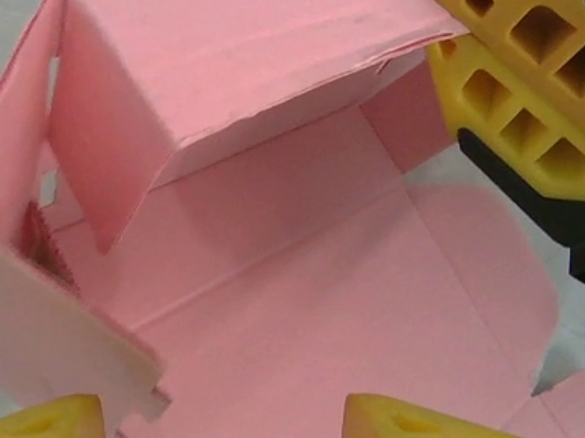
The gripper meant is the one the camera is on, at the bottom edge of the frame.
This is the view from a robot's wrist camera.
<question>What's the distance from the claw tips to the paper box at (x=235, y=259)? Round it. Reply in plain English.</question>
<answer>The straight-line distance between the gripper tips and the paper box is 12 cm.</answer>
